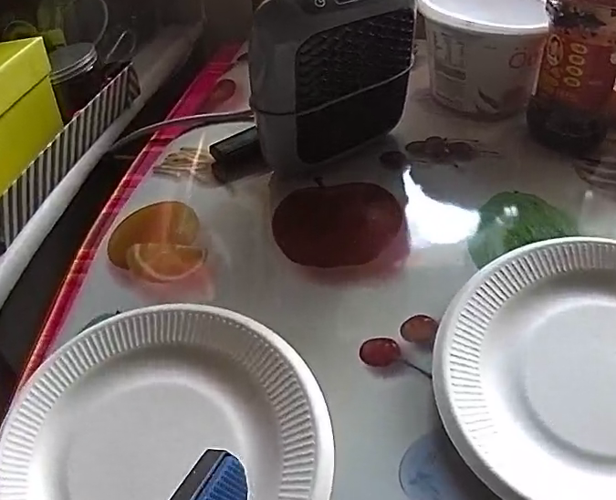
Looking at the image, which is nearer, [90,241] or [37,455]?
[37,455]

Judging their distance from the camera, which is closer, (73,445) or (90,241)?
(73,445)

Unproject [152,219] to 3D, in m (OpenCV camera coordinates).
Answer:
(-0.108, -0.022, 0.377)

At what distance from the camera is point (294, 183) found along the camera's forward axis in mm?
391

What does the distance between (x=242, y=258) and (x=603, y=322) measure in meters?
0.213

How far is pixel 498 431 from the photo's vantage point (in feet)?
0.763

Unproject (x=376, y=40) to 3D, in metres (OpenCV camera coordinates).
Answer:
(0.038, -0.134, 0.340)

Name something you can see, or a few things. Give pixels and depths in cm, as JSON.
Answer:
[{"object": "red-lidded jar", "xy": [583, 59], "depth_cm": 34.1}, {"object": "grey fan heater", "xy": [332, 68], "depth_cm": 33.3}, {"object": "white tub", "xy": [483, 46], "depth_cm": 38.9}]

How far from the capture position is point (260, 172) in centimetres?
40.3

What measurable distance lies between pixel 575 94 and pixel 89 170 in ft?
1.332

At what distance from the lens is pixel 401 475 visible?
0.232 metres

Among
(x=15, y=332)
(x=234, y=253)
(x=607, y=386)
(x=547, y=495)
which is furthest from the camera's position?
(x=15, y=332)

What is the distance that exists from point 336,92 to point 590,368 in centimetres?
22.4

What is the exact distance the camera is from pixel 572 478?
0.694ft

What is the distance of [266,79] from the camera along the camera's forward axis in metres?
0.329

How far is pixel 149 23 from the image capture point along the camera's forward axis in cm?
63.3

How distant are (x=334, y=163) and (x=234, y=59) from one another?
0.228 m

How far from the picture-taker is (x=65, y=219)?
0.459m
